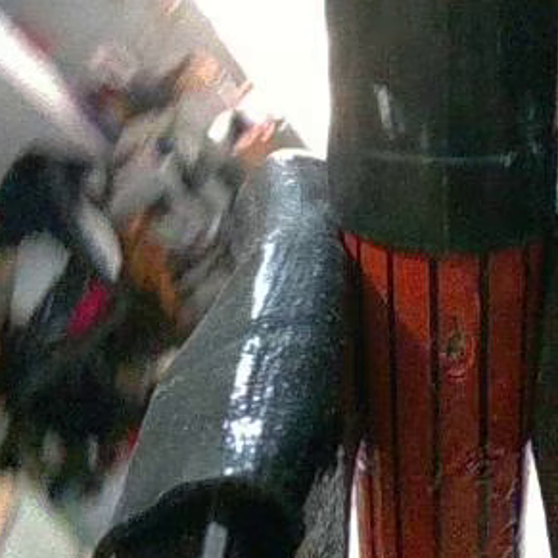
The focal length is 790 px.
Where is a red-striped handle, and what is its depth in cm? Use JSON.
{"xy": [447, 323], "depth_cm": 7.5}
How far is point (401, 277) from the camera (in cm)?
7.4
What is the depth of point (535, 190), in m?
0.072
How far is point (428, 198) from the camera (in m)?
0.070
